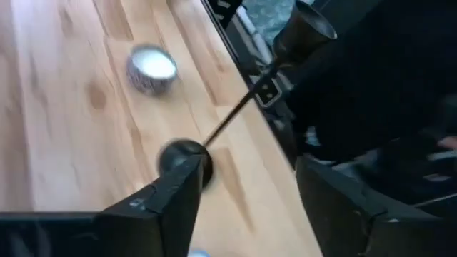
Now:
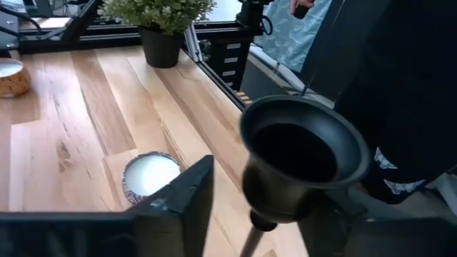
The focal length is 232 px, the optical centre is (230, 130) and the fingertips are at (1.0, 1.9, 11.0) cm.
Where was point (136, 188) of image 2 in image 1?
[140, 68]
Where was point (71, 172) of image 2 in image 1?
[75, 38]
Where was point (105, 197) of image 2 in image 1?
[106, 68]
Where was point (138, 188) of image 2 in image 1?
[141, 68]
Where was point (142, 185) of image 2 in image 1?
[144, 68]
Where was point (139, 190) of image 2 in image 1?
[142, 70]
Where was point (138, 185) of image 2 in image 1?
[141, 66]
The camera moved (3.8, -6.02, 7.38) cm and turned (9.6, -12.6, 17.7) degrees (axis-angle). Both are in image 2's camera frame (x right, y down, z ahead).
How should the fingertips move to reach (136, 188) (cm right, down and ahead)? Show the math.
Same point in image 1: (140, 68)
Lens distortion: small
Corrected for the turn = (140, 68) rotated by (-9.6, 12.6, -17.7) degrees = (188, 130)
Shift in y = 130 − 188 = -58 px
Pixels from centre = 130 − 130 = 0 px
Depth = (focal length × move down − pixels from centre × move ahead) / shift = (232 × (-6.02) − 0 × 7.38) / (-58) = (-1396.64 − 0) / (-58) = -1396.64 / (-58) = 24.1 cm
Right of the camera = (x − centre x) × depth / focal length = (136 − 230) × 24.1 / 232 = -9.8 cm
Down from the camera = (y − centre y) × depth / focal length = (188 − 130) × 24.1 / 232 = 6.0 cm
From the fingertips = (right, down, depth) − fingertips = (-9.8, 6.0, 24.1) − (1.0, 1.9, 11.0) = (-10.8, 4.1, 13.1) cm
Would the fingertips close on that exact spot? no
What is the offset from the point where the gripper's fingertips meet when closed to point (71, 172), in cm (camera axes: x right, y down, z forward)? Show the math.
Same point in image 1: (75, 38)
Lens distortion: small
Corrected for the turn = (75, 38) rotated by (-9.6, 12.6, -17.7) degrees = (132, 124)
Shift in x = 132 − 71 = 61 px
Pixels from centre = 132 − 230 = -98 px
Depth = (focal length × move right − pixels from centre × move ahead) / shift = (232 × 3.8 − (-98) × 7.38) / 61 = (881.6 − (-723.24)) / 61 = 1604.84 / 61 = 26.3 cm
Right of the camera ≈ -18.3 cm
Down from the camera ≈ 4.8 cm
From the fingertips = (right, down, depth) − fingertips = (-18.3, 4.8, 26.3) − (1.0, 1.9, 11.0) = (-19.3, 2.9, 15.3) cm
Would the fingertips close on that exact spot? no
